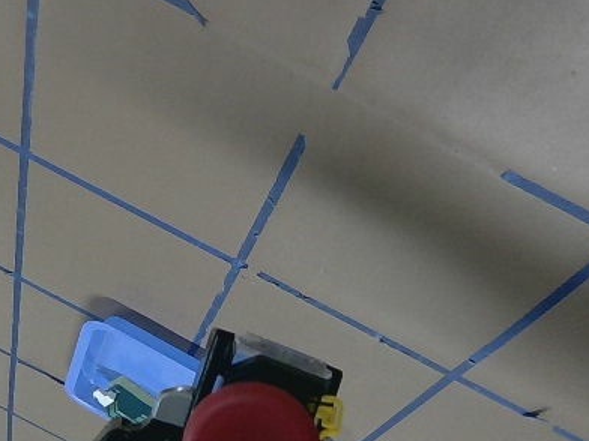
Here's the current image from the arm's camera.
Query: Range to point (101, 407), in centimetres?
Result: 98.2 centimetres
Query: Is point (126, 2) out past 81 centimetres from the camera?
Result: no
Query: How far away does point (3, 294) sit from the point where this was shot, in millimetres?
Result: 894 millimetres
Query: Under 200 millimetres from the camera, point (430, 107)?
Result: no
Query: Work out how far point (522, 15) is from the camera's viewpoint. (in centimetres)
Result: 43.2 centimetres
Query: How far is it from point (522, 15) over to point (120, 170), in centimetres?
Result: 37.0 centimetres
